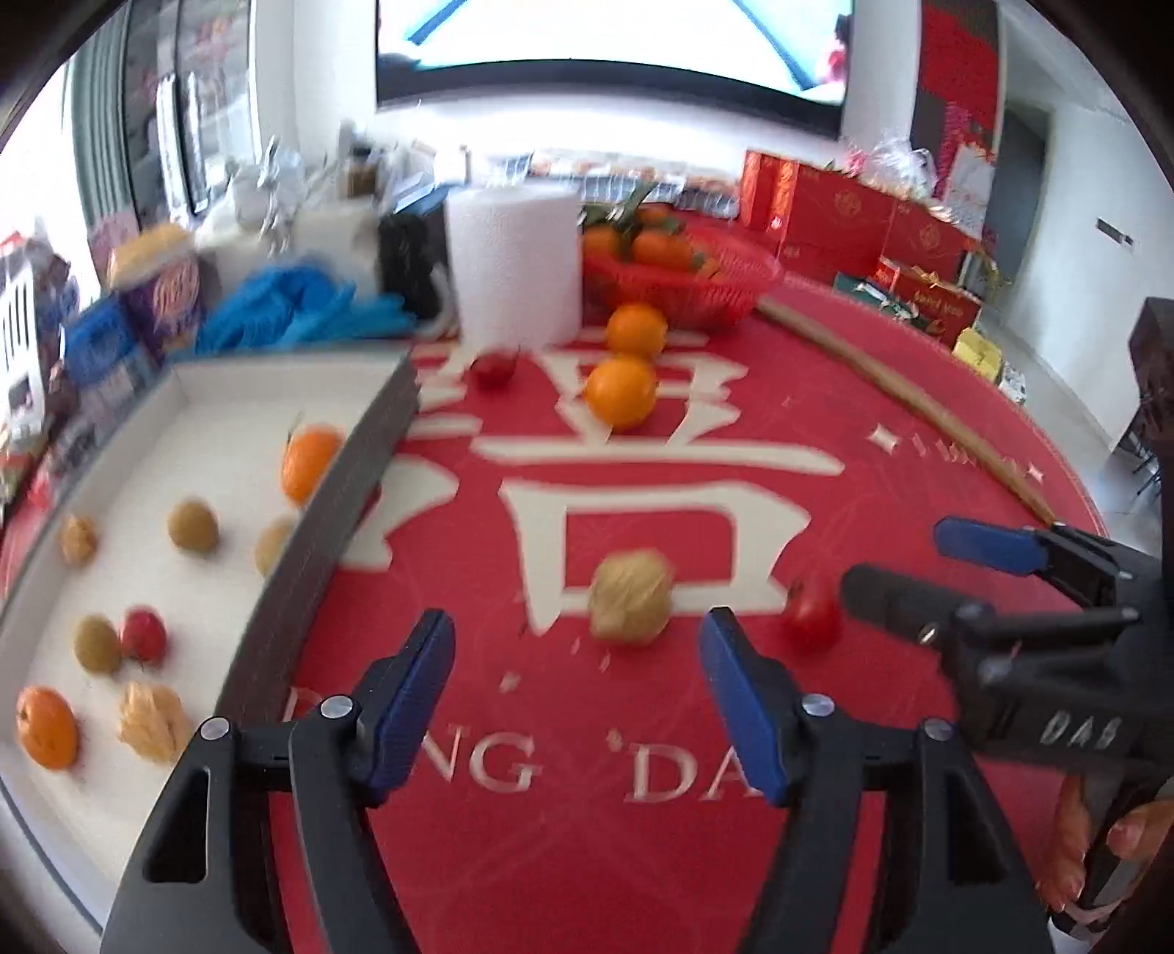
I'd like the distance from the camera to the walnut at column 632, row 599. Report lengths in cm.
13.4 cm, roughly.

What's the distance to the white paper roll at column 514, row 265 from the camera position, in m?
Looks like 0.228 m.

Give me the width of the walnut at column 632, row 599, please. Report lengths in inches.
I'd put it at 1.1 in.

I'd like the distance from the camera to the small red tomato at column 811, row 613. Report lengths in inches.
I'd estimate 5.5 in.

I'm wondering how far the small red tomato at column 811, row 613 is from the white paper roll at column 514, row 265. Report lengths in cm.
approx 22.6 cm

